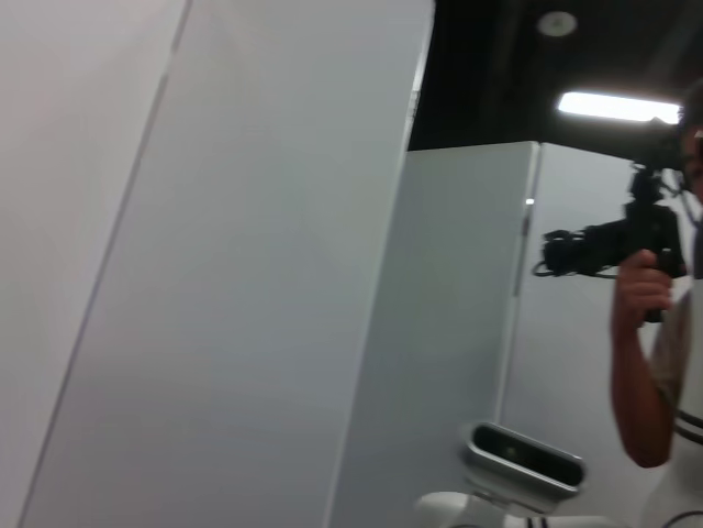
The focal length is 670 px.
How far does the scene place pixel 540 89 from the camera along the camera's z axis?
403.8cm

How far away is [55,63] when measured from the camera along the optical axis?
75.7 centimetres

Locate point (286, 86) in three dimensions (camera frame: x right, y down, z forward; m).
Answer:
(-0.088, -0.274, 1.019)

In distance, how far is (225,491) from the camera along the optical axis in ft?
2.906

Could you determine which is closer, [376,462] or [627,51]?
[376,462]

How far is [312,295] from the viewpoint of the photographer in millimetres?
948

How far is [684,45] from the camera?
11.992 feet

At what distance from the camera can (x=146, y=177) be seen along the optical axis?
98.1 centimetres

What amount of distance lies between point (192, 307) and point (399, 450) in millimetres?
632

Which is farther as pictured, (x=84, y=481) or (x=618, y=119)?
(x=618, y=119)

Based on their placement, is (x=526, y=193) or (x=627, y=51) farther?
(x=627, y=51)

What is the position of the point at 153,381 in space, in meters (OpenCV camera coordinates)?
(-0.261, 0.156, 0.918)

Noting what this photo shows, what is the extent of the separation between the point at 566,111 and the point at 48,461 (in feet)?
12.612

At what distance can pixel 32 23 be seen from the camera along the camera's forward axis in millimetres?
706

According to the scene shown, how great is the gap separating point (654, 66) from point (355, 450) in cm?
333.5

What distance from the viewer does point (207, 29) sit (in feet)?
3.415

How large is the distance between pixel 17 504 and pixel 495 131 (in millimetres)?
3753

